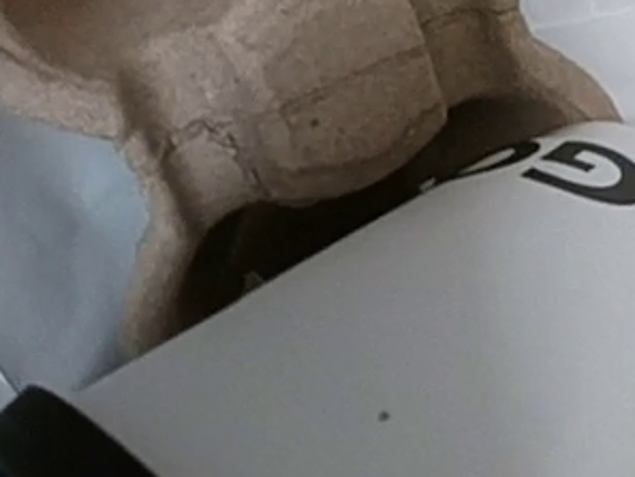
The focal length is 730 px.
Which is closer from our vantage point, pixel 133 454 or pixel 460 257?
pixel 133 454

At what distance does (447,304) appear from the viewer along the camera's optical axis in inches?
3.34

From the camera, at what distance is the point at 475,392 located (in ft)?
0.248

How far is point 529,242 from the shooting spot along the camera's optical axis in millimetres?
97

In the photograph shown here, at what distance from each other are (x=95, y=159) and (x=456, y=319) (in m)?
0.099

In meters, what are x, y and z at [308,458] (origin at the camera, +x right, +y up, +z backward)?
(-0.001, -0.021, -0.066)

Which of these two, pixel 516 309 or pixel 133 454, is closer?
pixel 133 454

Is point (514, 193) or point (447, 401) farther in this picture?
point (514, 193)

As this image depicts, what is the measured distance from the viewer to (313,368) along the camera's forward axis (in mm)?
75

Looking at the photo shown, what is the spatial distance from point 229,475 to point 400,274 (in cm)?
3.7

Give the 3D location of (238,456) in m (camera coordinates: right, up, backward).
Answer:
(-0.007, -0.020, -0.065)

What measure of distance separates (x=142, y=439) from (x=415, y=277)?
4.0cm

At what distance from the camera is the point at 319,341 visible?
0.078 meters

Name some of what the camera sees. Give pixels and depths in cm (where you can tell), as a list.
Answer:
- pulp tray (259, 45)
- black-lidded cup (452, 452): 7.0 cm

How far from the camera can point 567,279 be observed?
9.4 cm

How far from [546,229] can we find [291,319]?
4.1 cm

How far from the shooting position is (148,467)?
6.2 cm

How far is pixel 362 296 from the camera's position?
0.282ft
